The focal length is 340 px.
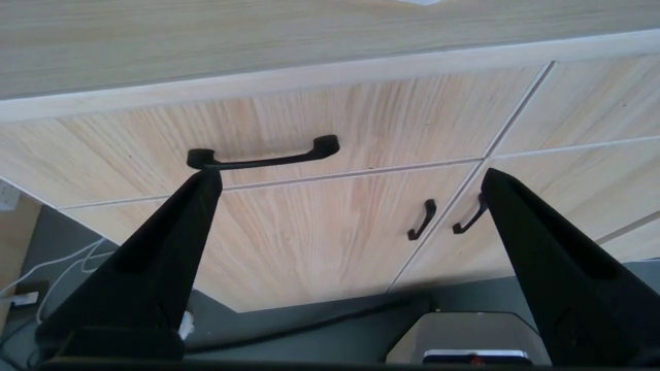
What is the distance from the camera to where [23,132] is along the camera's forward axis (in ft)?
0.795

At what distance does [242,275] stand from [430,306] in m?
0.621

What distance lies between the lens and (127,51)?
0.227m

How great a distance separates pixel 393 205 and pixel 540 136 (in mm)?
181

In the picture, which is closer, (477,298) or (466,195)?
(466,195)

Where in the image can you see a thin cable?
(54,284)

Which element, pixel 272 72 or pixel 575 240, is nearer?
pixel 575 240

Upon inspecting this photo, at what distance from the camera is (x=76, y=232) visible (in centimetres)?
109.0

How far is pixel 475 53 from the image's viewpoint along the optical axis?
0.233 meters

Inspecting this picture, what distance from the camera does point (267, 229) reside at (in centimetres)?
45.7

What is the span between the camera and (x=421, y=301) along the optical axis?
1.016 m

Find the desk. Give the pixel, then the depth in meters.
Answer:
(308,41), 0.230 meters

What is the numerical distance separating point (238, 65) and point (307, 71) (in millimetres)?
45

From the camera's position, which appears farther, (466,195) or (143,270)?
(466,195)

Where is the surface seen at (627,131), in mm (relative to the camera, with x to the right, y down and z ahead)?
(312, -59, 359)

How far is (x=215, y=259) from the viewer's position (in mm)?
536

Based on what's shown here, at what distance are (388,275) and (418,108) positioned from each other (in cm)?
59.4

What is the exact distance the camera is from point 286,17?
0.240 metres

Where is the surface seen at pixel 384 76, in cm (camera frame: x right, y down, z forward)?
(3.8, -7.9, 24.2)

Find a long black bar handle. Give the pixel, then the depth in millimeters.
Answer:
(264,163), 288 millimeters
